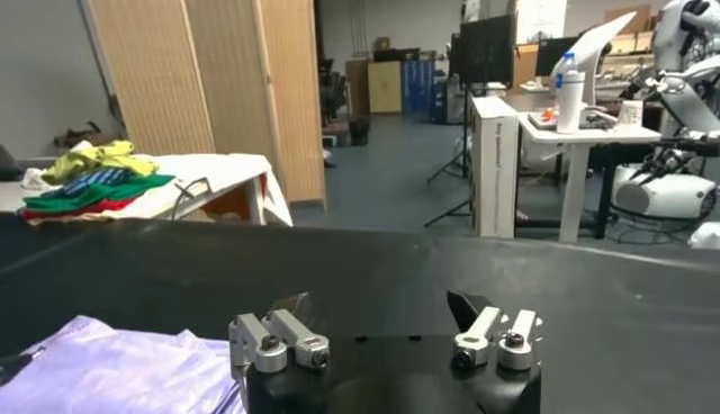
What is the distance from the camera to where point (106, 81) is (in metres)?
3.713

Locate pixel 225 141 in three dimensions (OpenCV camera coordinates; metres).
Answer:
(-0.905, -0.479, 2.445)

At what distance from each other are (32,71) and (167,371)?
407.3cm

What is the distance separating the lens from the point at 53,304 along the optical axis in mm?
519

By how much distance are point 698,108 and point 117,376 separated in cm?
290.2

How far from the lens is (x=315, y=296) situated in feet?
1.595

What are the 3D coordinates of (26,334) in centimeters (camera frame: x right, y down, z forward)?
(-42.1, 15.2, 46.0)

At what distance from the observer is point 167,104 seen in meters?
2.305

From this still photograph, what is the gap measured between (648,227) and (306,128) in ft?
7.601

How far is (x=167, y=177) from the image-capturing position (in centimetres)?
106.1

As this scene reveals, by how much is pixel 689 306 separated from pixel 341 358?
45.5cm

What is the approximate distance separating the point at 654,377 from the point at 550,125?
116.0 centimetres

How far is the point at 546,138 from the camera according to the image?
3.931 feet

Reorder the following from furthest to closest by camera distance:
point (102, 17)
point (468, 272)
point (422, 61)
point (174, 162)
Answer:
point (422, 61) > point (102, 17) > point (174, 162) > point (468, 272)

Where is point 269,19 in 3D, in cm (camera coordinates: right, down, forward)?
(-57.0, -118.9, 225.9)

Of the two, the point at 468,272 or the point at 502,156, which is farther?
the point at 502,156

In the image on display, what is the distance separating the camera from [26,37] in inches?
122.53

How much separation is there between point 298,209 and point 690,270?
276.8 centimetres

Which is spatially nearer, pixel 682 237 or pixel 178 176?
pixel 178 176

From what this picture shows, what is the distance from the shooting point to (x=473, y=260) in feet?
1.759

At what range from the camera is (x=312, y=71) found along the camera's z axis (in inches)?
101.46

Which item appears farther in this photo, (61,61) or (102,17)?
(61,61)

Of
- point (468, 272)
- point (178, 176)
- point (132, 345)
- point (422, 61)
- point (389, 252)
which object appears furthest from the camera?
point (422, 61)
